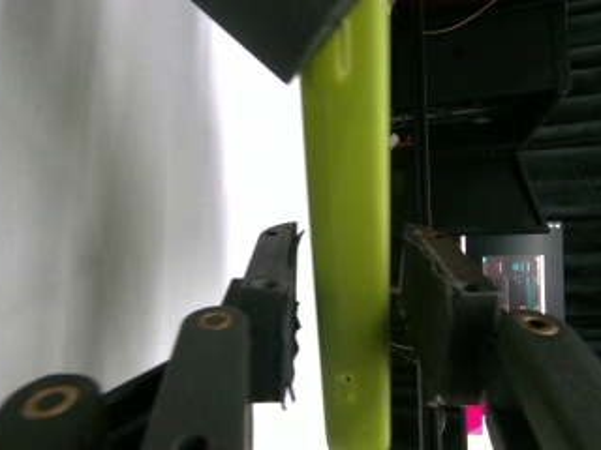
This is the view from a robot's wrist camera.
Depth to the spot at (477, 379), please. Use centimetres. Close to 7.5 centimetres.
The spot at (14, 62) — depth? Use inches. 4.2 inches.
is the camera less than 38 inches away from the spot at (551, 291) Nope.
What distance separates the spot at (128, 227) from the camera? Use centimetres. Estimated at 14.3 centimetres.
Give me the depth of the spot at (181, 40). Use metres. The spot at (181, 40) sits about 0.179 metres away.
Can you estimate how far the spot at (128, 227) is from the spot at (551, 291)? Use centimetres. The distance is about 230.0 centimetres.
